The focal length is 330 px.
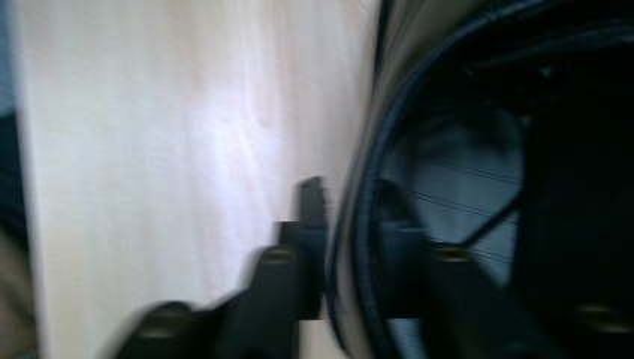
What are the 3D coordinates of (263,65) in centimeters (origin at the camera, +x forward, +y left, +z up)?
(16.5, 2.6, 5.9)

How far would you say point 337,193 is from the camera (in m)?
0.158

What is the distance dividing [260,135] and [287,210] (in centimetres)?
4.0

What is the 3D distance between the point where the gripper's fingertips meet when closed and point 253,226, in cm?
6.3

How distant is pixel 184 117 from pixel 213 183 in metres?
0.037

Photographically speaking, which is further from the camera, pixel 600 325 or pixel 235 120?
pixel 235 120

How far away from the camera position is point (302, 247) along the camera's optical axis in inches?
3.00

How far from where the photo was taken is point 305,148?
161mm

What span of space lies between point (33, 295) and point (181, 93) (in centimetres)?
16.3

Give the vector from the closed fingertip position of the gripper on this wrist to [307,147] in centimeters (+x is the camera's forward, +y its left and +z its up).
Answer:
(4.8, 1.3, 2.5)

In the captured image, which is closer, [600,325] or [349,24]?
[600,325]

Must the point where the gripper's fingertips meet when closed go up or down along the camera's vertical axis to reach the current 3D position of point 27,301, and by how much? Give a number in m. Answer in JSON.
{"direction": "down", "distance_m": 0.066}

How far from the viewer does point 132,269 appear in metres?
0.160

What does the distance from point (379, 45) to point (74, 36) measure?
16.2 cm

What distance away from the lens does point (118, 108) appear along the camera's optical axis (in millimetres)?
168

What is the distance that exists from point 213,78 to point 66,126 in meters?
0.081

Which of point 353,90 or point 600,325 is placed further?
point 353,90

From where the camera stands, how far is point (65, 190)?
166 mm

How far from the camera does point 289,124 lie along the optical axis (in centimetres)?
16.2

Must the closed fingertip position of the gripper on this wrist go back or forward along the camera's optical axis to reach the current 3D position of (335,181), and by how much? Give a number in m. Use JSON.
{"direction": "forward", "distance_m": 0.046}

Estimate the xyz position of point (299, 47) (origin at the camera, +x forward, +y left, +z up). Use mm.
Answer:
(165, 8, 68)

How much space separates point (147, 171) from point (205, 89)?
0.051 metres

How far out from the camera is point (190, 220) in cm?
16.1

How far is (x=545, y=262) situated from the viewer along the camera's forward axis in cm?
16.7

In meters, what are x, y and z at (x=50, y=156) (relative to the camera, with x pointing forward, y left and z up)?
(0.168, 0.138, 0.013)
